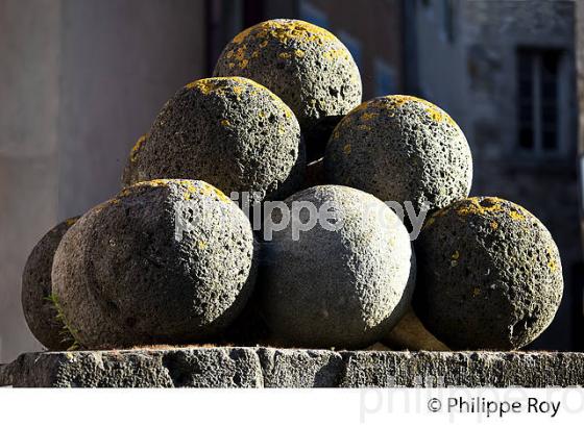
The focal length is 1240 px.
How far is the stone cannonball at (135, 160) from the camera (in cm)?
486.3
